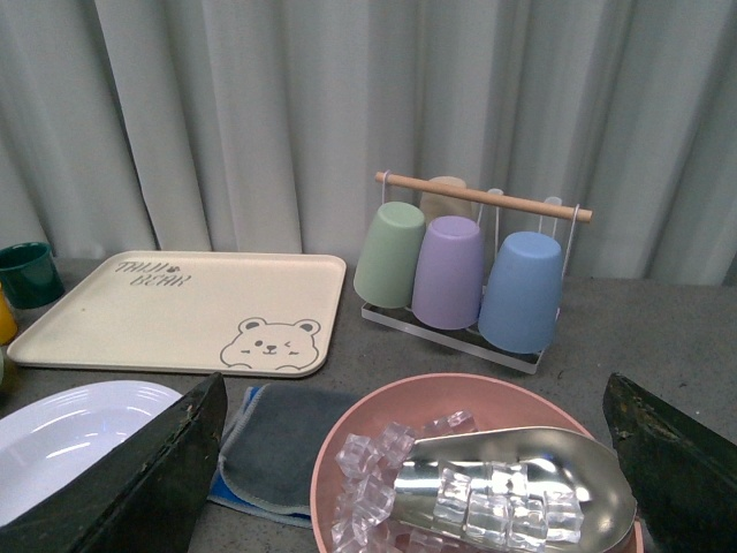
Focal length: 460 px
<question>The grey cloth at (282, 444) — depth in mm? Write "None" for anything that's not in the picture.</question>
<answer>Close to 418 millimeters.</answer>
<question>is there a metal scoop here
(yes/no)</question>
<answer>yes</answer>
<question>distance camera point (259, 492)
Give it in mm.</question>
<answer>About 377 millimeters.</answer>
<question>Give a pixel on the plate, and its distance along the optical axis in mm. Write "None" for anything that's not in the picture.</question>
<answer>(68, 444), 425 millimeters</answer>
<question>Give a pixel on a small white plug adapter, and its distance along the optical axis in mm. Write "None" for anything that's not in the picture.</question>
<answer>None</answer>
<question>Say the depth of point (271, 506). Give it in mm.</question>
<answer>Somewhere near 368 millimeters.</answer>
